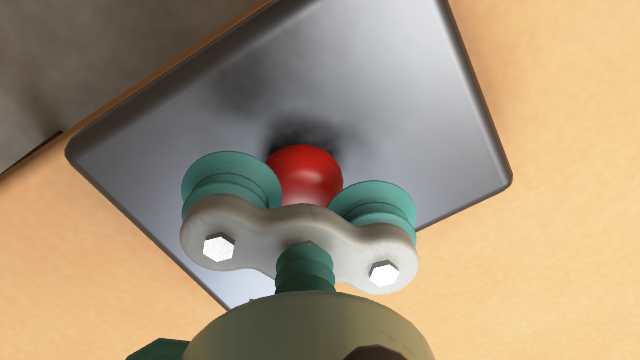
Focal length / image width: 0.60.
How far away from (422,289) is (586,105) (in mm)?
137

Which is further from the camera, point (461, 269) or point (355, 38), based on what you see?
point (461, 269)

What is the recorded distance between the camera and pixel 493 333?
0.273 meters

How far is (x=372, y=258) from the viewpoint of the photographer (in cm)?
11.3

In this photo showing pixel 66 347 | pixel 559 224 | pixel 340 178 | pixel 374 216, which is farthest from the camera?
pixel 66 347

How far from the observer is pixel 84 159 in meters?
0.155

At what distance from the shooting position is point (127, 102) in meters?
0.150

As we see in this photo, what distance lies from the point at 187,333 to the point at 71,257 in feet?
0.283

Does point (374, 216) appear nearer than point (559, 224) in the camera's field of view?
Yes

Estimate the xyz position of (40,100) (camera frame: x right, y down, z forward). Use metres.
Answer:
(-0.682, -0.194, 0.952)

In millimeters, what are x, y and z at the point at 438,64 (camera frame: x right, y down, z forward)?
(43, -42, 143)

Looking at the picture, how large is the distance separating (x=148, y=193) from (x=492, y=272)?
0.666 feet

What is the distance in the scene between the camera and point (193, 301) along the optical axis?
242 mm

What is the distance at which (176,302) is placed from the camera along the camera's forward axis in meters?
0.242

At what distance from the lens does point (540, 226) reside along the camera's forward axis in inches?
8.91

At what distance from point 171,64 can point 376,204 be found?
0.394 feet

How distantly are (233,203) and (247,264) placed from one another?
0.75 inches

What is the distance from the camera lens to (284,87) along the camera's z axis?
144mm

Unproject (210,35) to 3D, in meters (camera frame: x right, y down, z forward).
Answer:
(-0.055, -0.072, 0.195)

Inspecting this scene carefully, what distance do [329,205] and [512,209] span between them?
5.36 inches

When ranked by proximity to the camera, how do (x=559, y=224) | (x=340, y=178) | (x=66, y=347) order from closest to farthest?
(x=340, y=178) < (x=559, y=224) < (x=66, y=347)

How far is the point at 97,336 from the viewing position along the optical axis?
25.3 centimetres

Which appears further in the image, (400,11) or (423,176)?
(423,176)
